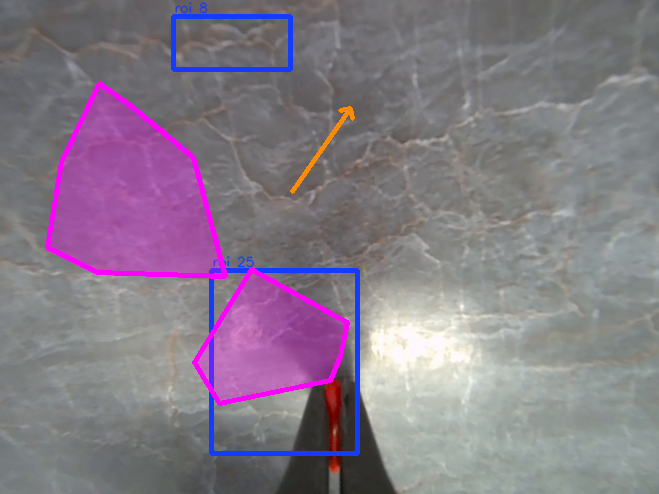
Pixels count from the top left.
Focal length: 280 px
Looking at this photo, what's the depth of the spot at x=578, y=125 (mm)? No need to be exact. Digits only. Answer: 69
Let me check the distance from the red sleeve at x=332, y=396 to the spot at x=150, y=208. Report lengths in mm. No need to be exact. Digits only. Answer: 78
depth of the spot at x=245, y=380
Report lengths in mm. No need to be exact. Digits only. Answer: 99
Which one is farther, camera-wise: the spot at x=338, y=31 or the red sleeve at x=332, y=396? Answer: red sleeve at x=332, y=396
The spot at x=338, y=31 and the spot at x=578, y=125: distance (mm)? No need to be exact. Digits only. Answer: 63
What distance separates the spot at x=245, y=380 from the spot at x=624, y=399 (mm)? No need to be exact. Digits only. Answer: 135
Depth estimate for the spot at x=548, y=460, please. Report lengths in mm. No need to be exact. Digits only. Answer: 111
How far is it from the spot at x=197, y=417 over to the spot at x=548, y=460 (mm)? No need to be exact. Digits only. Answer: 138
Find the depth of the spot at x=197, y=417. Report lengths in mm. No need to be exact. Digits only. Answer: 106
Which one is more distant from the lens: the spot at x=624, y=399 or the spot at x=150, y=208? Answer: spot at x=624, y=399
